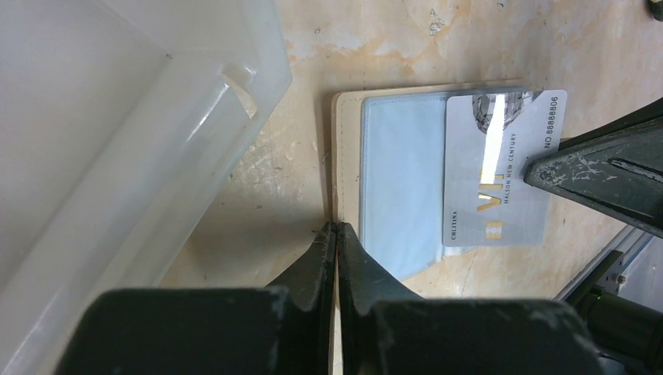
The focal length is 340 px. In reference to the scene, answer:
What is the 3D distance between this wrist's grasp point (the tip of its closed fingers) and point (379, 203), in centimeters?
2.5

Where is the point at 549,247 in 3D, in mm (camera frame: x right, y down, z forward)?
(193, 54, 305)

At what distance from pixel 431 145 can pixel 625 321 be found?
0.327 m

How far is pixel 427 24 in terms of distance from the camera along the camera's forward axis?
0.161 m

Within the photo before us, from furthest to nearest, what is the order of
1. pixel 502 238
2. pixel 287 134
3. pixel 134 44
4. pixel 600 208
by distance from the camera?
pixel 502 238 → pixel 600 208 → pixel 287 134 → pixel 134 44

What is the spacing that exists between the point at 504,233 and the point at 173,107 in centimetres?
17.7

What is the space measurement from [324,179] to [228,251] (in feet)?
0.161

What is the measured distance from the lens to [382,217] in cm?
16.3

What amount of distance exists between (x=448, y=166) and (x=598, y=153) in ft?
0.222

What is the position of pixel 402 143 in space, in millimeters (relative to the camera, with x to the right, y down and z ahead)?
(30, -21, 158)

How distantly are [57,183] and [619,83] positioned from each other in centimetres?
42.6

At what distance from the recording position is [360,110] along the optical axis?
0.143m

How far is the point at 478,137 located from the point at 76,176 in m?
0.164

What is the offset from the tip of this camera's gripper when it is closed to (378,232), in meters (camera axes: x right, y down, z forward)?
(0.020, 0.003, 0.015)

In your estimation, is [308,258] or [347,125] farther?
[347,125]

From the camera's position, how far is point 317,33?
0.427 feet

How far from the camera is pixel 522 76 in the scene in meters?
0.219

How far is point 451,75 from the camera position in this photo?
7.05 inches

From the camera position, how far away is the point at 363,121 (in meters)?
0.144

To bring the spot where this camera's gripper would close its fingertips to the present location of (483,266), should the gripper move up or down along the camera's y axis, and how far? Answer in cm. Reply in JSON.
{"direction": "down", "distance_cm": 3.7}

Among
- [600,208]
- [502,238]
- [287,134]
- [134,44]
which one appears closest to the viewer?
[134,44]

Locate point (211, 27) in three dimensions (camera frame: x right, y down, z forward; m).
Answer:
(-0.041, -0.052, 0.108)

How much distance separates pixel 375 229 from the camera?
0.163 meters

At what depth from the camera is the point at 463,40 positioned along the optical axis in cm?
17.8

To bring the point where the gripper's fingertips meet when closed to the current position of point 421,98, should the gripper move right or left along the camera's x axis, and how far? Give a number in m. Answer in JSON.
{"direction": "right", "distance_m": 0.039}

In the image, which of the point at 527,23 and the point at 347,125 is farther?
the point at 527,23
